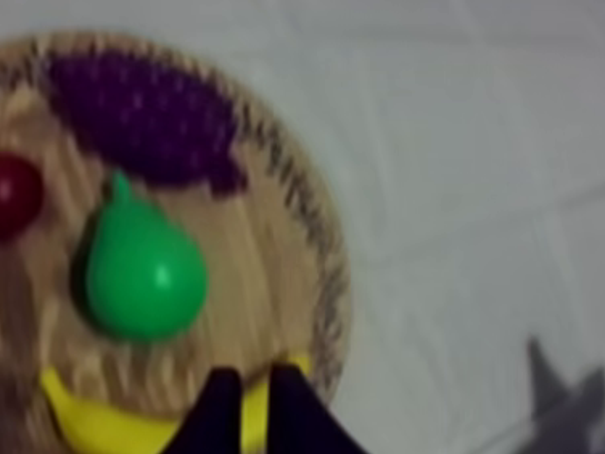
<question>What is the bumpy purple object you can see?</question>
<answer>A bunch of grapes</answer>
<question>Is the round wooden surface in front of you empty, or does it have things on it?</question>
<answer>It has several pieces of toy-like fruit on it.</answer>
<question>From the camera's point of view, how much farther is the spot at pixel column 507, row 87 than the spot at pixel column 10, row 124? Roughly is fine. Tell me briefly.</question>
<answer>About 0.25 m.</answer>
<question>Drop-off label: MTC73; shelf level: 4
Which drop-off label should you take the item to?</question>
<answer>Drop-off label MTC73</answer>
<question>Pick the farther one: the spot at pixel column 176, row 202 or the banana at column 94, row 430. Answer in a sentence.</question>
<answer>The spot at pixel column 176, row 202 is farther.</answer>
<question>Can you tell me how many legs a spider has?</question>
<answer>A spider has eight legs.</answer>
<question>depth of the spot at pixel column 327, row 213
Roughly is fine. Tell me briefly.</question>
<answer>Maybe 0.43 m.</answer>
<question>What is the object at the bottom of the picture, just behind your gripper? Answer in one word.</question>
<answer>Banana</answer>
